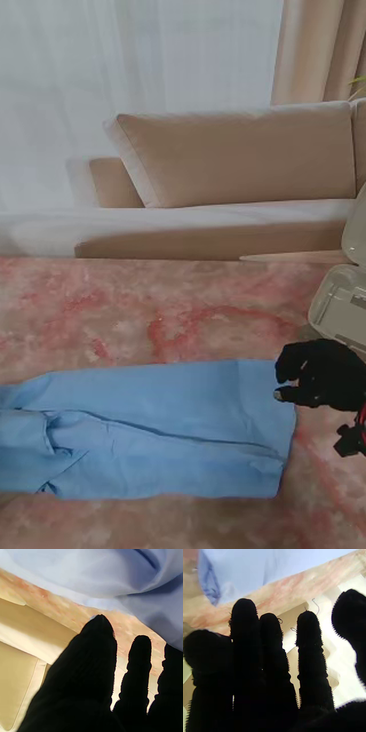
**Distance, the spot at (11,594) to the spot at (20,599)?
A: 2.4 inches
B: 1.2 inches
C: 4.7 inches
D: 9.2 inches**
B

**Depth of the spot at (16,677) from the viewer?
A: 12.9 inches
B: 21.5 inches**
B

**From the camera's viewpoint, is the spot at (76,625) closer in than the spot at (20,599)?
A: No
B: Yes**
B

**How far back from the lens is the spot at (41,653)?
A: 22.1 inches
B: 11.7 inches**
A

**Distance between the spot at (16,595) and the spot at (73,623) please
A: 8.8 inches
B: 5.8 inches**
A

